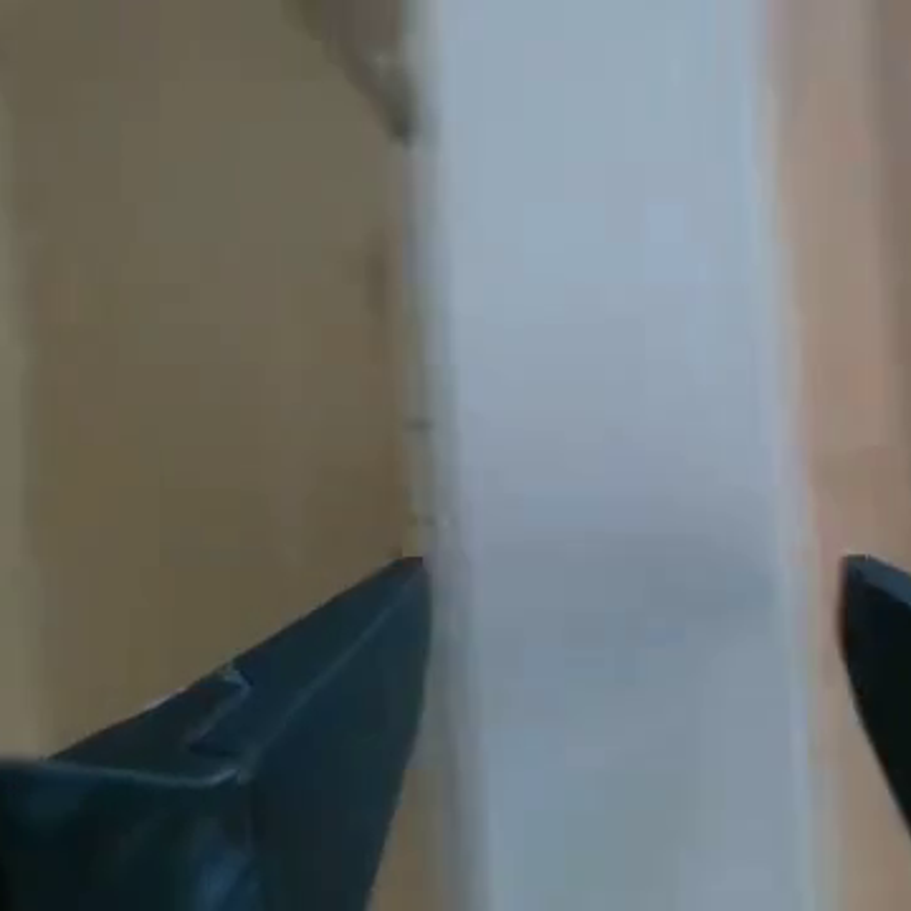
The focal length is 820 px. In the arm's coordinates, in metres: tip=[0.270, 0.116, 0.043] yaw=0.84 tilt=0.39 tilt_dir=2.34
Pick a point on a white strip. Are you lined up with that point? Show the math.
White strip: at (618, 517)
Spot straight below the gripper: (610, 559)
Gap right in the picture ≈ 0.001 m
Gap up in the picture ≈ 0.008 m
Picture right, in the arm's axes = (cos(yaw), sin(yaw)) = (cos(0.84), sin(0.84)) = (0.667, 0.745)
Picture up, in the arm's axes = (-sin(yaw), cos(yaw)) = (-0.745, 0.667)
Move = gap right × picture right + gap up × picture up = 0.001 × (0.667, 0.745) + 0.008 × (-0.745, 0.667) = (-0.005, 0.006) m
Target = tip + move = (0.270, 0.116) + (-0.005, 0.006) = (0.265, 0.122) m
Distance to move = √((-0.005)² + 0.006²) = 0.008 m
Lined up (within 0.02 m)? 0.008 < 0.02, so yes
